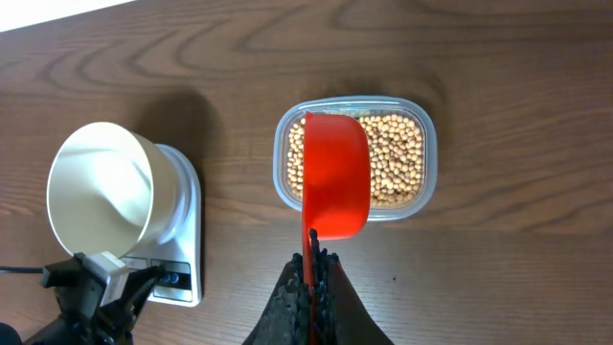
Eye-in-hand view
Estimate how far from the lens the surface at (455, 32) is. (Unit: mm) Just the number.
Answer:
351
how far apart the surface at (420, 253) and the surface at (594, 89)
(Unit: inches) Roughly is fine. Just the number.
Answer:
9
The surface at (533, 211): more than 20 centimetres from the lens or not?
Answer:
Yes
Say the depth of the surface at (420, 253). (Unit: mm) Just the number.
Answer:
350
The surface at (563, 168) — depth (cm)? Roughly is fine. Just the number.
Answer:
31
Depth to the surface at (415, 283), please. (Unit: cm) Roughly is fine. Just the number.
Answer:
35
